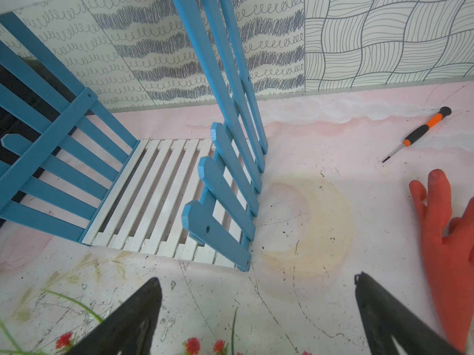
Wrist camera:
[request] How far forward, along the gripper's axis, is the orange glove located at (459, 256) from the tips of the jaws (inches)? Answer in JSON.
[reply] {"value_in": 3.5}
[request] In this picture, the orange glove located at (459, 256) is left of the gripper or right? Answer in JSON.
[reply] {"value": "right"}
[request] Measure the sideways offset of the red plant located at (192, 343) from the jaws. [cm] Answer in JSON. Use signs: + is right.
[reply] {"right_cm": -7.8}
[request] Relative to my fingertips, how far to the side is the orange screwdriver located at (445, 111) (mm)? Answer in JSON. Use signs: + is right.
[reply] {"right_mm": 302}
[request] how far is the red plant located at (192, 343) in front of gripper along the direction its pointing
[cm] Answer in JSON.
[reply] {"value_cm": 6.7}
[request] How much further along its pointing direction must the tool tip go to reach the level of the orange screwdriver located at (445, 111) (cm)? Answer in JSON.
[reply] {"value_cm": 26.7}
